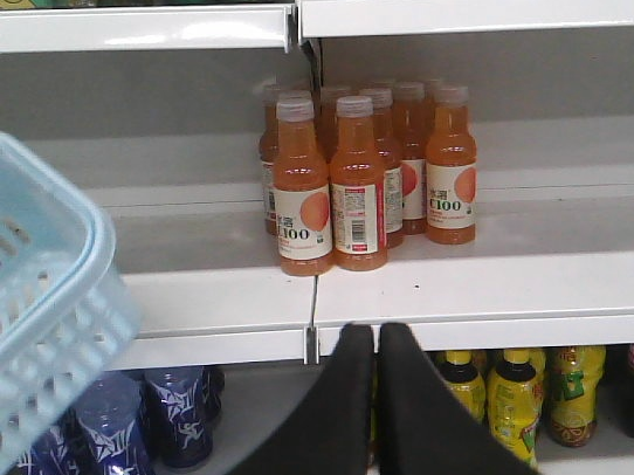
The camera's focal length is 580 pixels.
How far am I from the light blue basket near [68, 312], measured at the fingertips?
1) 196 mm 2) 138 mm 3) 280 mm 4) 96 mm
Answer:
3
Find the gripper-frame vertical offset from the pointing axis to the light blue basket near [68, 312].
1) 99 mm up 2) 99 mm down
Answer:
2
